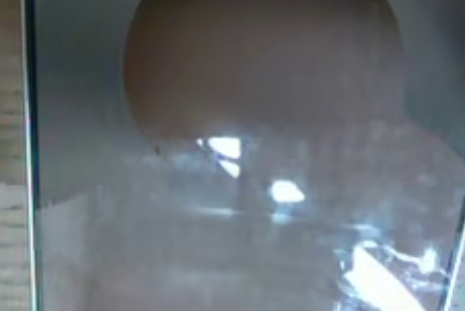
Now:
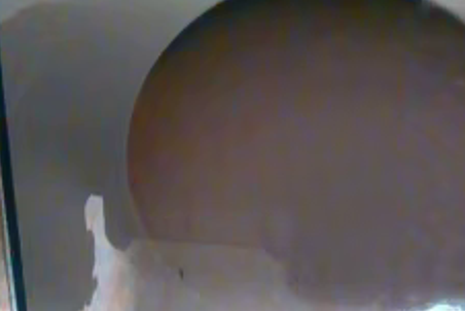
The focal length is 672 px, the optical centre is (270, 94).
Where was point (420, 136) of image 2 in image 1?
[331, 49]
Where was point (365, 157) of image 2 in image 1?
[291, 64]
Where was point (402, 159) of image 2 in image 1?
[318, 66]
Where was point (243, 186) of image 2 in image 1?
[201, 85]
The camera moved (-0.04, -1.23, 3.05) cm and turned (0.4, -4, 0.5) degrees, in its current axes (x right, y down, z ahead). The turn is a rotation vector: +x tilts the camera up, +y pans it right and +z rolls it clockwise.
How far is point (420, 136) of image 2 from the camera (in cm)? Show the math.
Match in image 1: (331, 49)
Lens distortion: small
With the camera's turn undone = (331, 49) rotated by (-0.4, 4, -0.5) degrees = (378, 53)
Disparity in y = 53 − 136 = -83 px
Pixels from centre = 53 − 94 = -41 px
Depth = (focal length × move down − pixels from centre × move ahead) / disparity = (672 × (-1.23) − (-41) × 3.05) / (-83) = (-826.56 − (-125.05)) / (-83) = -701.51 / (-83) = 8.5 cm
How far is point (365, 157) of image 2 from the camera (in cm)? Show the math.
Match in image 1: (291, 64)
Lens distortion: small
With the camera's turn undone = (291, 64) rotated by (-0.4, 4, -0.5) degrees = (338, 68)
Disparity in y = 68 − 157 = -89 px
Pixels from centre = 68 − 94 = -26 px
Depth = (focal length × move down − pixels from centre × move ahead) / disparity = (672 × (-1.23) − (-26) × 3.05) / (-89) = (-826.56 − (-79.3)) / (-89) = -747.26 / (-89) = 8.4 cm
